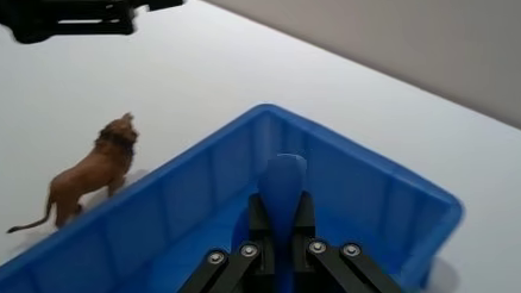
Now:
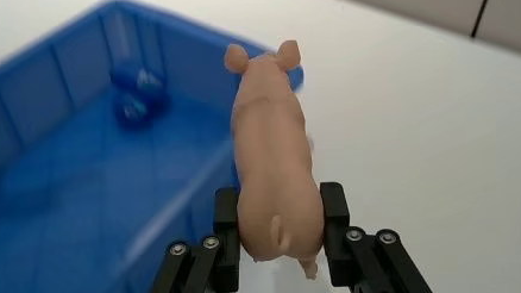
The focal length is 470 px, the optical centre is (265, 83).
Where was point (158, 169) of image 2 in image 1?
hidden
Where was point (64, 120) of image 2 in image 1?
[207, 219]
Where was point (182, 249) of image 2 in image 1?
on the gripper
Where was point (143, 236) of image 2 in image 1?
out of view
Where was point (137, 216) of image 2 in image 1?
out of view
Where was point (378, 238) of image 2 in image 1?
on the gripper
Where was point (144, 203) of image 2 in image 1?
out of view
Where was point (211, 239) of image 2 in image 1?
on the gripper
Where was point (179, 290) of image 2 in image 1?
on the gripper
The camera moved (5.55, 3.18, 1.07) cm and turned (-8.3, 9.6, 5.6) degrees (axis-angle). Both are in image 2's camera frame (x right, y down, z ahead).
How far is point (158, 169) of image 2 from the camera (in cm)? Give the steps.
Same point in image 1: hidden, so can't triangulate
Depth by eye ≈ 33.5 cm
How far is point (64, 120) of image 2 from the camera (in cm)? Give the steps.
Same point in image 1: (207, 219)
Lens distortion: small
With the camera's turn undone = (207, 219) rotated by (8.3, -9.6, -5.6) degrees = (138, 160)
Disparity in x = 138 − 64 = 74 px
Pixels from centre = 138 − 265 = -127 px
Depth = (focal length × move right − pixels from centre × move ahead) / disparity = (470 × 5.55 − (-127) × 1.07) / 74 = (2608.5 − (-135.89)) / 74 = 2744.39 / 74 = 37.1 cm
